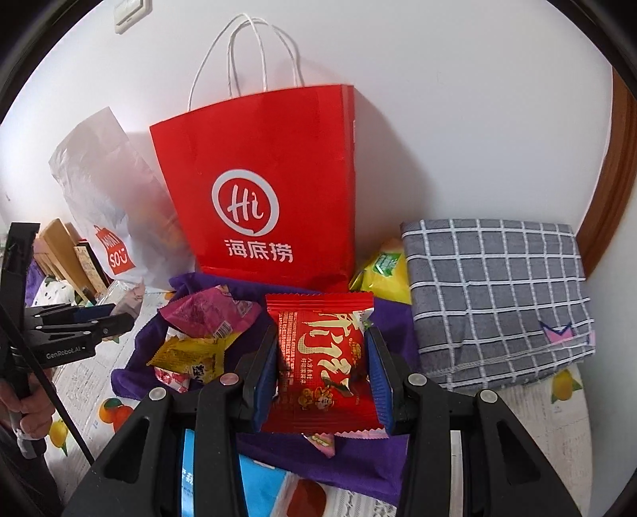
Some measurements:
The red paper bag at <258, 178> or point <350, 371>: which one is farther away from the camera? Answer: The red paper bag at <258, 178>.
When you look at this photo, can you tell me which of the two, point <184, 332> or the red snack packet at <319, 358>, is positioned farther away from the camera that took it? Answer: Point <184, 332>.
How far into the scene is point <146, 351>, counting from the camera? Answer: 9.9 inches.
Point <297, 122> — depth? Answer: 7.4 inches.
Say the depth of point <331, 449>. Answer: 7.3 inches.
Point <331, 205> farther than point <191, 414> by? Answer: 7.0 inches.
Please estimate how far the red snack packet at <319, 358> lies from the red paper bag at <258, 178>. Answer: 7.7 inches.
